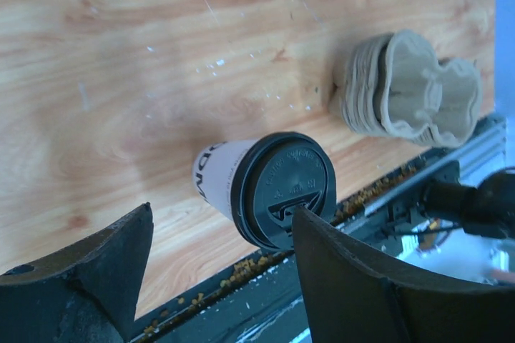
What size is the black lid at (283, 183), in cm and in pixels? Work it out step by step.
Physical size: about 8.3 cm
Opposite edges: (283, 132), (283, 250)
Apparent size = 250 - 132 = 118 px
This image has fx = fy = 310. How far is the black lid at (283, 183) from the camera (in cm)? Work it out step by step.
Depth = focal length * physical size / apparent size = 310 * 8.3 / 118 = 21.8 cm
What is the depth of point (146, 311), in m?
0.31
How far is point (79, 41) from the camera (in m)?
0.24
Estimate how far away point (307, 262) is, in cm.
12.0
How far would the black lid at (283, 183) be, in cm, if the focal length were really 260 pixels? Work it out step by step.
Depth = focal length * physical size / apparent size = 260 * 8.3 / 118 = 18.3 cm
